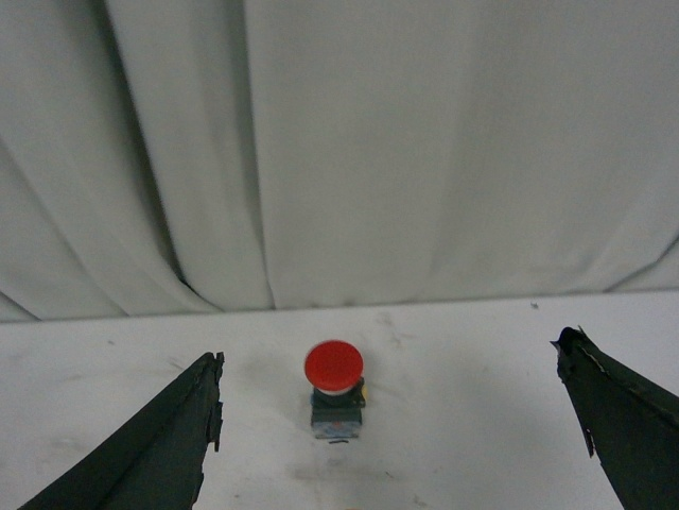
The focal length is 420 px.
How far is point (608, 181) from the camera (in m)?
0.297
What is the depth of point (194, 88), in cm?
22.7
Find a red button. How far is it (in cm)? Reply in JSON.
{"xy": [334, 388], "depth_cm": 25.8}
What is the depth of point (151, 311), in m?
0.389
